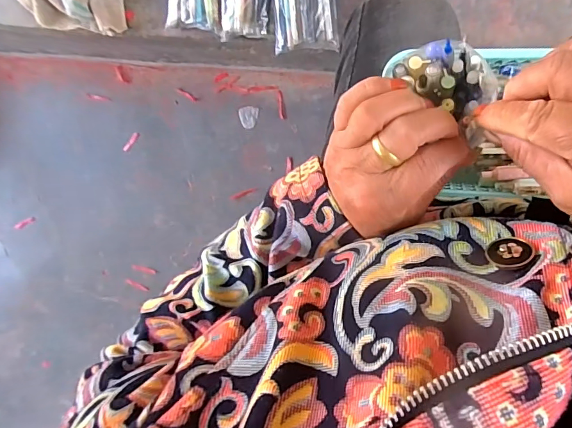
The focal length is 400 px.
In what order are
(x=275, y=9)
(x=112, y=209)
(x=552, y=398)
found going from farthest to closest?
(x=112, y=209) > (x=275, y=9) > (x=552, y=398)

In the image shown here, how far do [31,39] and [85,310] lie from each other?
582 mm

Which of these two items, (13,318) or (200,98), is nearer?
(200,98)

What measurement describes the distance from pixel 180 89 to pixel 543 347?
2.976 ft

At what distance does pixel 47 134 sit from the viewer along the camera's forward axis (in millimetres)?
1027

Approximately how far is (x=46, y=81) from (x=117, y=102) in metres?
0.180

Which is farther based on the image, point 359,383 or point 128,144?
point 128,144

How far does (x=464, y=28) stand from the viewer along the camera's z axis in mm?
577

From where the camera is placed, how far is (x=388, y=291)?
0.201m

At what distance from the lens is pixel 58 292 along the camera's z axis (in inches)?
41.21

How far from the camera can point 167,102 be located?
0.929 meters

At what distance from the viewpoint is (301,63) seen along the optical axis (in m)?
0.776

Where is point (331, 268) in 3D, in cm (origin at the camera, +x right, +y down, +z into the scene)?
(2.9, 3.2, 23.5)

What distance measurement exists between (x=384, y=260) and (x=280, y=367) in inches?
3.10

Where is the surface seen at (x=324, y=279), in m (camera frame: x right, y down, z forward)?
(0.024, 0.038, 0.229)

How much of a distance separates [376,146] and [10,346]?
1200 millimetres

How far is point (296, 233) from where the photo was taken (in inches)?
10.82

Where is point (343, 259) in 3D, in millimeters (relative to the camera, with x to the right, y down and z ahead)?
(36, 27, 235)

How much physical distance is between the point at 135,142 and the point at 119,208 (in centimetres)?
15.1

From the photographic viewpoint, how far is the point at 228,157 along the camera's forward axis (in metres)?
0.912

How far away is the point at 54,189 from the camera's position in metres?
1.013

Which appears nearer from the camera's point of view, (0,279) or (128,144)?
(128,144)

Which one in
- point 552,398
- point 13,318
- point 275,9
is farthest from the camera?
point 13,318
